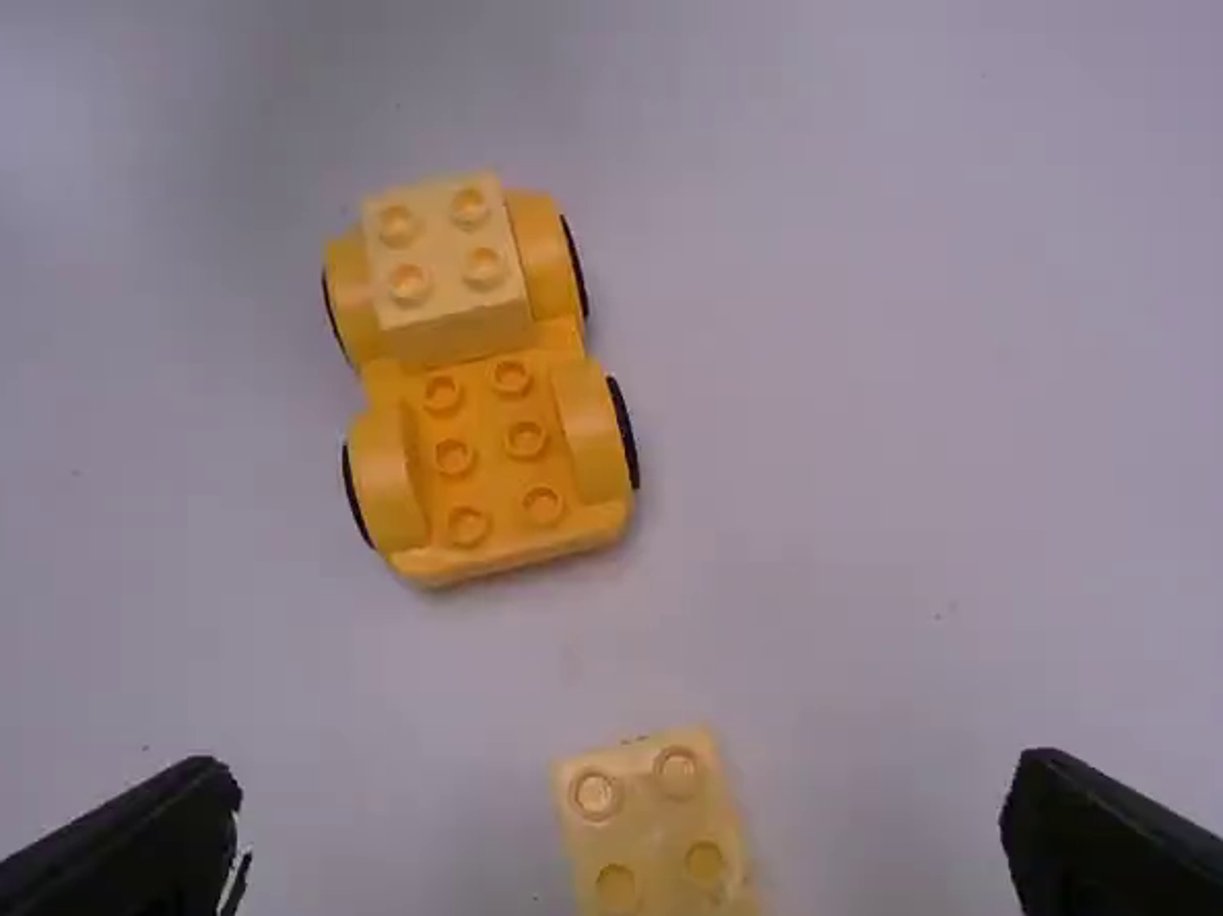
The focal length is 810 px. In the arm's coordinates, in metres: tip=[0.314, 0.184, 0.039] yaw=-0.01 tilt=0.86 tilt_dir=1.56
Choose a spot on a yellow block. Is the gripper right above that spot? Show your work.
Yellow block: pixel (446, 267)
Going straight down, the gripper lands at: (630, 820)
Error right in the image ≈ -0.038 m
Error up in the image ≈ 0.111 m
Image right, in the arm's axes = (cos(yaw), sin(yaw)) = (cos(-0.01), sin(-0.01)) = (1.000, -0.010)
Image up, in the arm's axes = (-sin(yaw), cos(yaw)) = (0.010, 1.000)
Move = error right × image right + error up × image up = -0.038 × (1.000, -0.010) + 0.111 × (0.010, 1.000) = (-0.037, 0.111) m
Target = tip + move = (0.314, 0.184) + (-0.037, 0.111) = (0.277, 0.295) m
Length of the move = √((-0.037)² + 0.111²) = 0.117 m
Lined up (within 0.02 m)? 0.117 ≥ 0.02, so no
